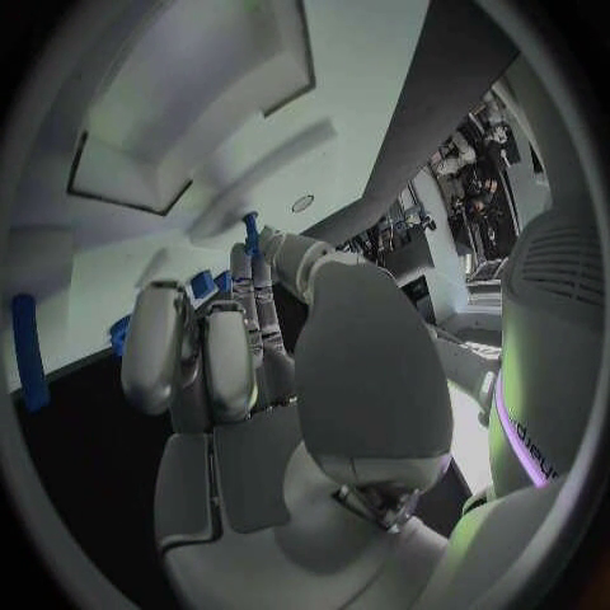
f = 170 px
Determine whether the spot at <404, 252> or the thin blue peg located at <250, 231> is closer to the camera. Going with the thin blue peg located at <250, 231>.
which one is more distant the spot at <374, 253> or the spot at <323, 172> The spot at <374, 253>, I'd say.
what is distance of the spot at <367, 206> to the camera I'd estimate 29.8 cm.
What's the distance to the spot at <432, 240> from the camera position? 227.8 cm.
what depth is the spot at <195, 229> at Close to 9.9 cm.
